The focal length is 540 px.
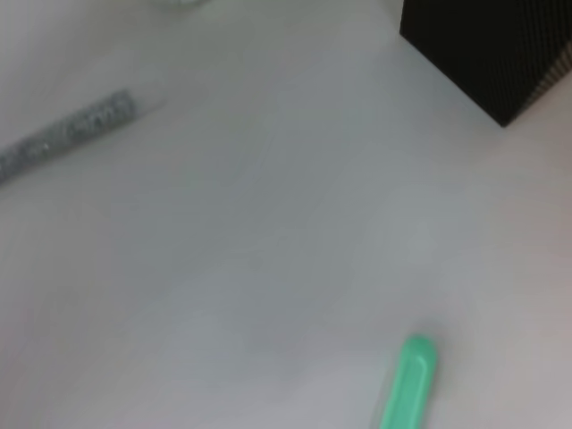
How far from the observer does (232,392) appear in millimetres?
244

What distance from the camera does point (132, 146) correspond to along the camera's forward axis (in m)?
0.275

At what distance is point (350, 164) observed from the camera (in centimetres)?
25.9

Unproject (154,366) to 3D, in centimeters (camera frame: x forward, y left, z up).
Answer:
(25.1, 6.3, -7.0)

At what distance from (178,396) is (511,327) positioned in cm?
15.0

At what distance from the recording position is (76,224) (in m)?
0.270

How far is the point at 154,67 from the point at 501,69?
0.555 feet

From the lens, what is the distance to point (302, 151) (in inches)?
10.37

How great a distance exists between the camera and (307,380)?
9.51 inches

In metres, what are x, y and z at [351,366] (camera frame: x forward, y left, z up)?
(0.240, -0.026, -0.067)

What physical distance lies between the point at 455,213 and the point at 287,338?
96mm

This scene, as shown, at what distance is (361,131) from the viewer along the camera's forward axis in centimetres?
26.2

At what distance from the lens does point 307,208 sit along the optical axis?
257 mm

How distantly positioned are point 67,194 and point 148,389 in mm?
105

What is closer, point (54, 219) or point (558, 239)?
point (558, 239)

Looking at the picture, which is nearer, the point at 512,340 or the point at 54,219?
the point at 512,340

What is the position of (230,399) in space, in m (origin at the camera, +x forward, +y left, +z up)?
(0.244, 0.028, -0.082)

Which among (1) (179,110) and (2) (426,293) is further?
(1) (179,110)

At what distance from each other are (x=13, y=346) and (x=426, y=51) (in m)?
0.241

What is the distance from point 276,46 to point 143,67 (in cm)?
7.0

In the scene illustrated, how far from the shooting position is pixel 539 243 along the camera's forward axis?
241mm
